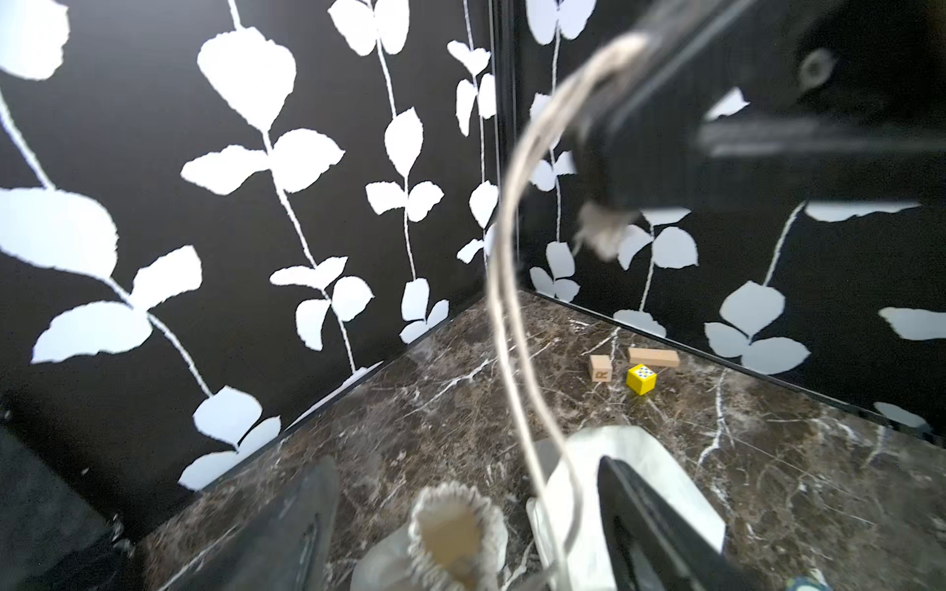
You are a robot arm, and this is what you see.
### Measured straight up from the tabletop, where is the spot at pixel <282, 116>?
Its height is 42.2 cm.

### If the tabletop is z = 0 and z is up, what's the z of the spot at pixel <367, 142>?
Its height is 37.1 cm.

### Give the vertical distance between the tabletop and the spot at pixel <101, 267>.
It's 30.8 cm up.

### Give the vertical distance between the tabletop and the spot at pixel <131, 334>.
It's 22.9 cm up.

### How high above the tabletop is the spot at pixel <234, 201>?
Its height is 33.8 cm.

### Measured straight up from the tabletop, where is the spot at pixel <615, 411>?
It's 0.0 cm up.

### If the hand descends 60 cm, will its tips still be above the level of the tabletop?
No.

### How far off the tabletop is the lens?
It's 42.6 cm up.

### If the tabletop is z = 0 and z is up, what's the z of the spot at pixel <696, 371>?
It's 0.0 cm up.

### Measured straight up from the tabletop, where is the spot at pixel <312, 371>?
Its height is 5.1 cm.

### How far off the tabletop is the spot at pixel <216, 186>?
It's 35.9 cm up.

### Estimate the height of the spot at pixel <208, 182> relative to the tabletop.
It's 36.5 cm up.

